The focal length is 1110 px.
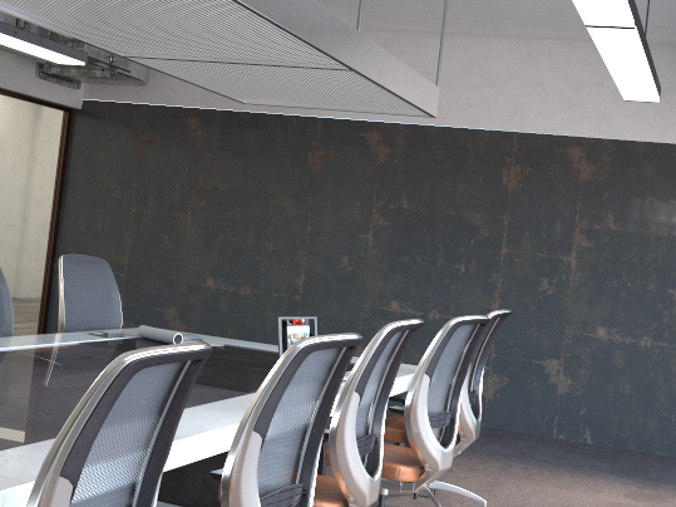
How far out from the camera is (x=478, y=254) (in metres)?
9.56

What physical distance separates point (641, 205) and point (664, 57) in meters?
1.24

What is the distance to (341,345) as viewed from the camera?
313cm

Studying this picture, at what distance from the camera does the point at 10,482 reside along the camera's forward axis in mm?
2748

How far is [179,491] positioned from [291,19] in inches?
98.0

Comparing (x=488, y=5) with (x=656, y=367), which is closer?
(x=488, y=5)

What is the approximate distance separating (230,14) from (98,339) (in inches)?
89.6

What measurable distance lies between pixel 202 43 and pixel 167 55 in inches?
22.3

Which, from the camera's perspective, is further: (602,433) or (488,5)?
(602,433)

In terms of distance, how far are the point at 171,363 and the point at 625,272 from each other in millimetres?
7311

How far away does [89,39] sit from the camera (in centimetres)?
571

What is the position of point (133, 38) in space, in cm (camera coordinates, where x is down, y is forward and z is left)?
(-107, 551, 101)

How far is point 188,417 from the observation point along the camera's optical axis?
395 cm

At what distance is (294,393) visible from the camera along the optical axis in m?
3.26

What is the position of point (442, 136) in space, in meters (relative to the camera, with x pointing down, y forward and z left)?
(-1.03, 9.70, -0.91)

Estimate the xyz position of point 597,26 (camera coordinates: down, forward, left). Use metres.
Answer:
(-0.96, 4.66, -1.10)

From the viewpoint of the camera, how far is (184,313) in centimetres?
1047

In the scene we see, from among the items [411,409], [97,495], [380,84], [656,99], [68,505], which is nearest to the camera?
[68,505]

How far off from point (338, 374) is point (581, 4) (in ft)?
6.19

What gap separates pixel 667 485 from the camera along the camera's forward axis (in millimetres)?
7741

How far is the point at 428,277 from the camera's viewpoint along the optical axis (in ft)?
31.8

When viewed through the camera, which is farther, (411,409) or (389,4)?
(389,4)

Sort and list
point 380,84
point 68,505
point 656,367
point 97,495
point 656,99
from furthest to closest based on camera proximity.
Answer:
point 656,367 → point 656,99 → point 380,84 → point 97,495 → point 68,505
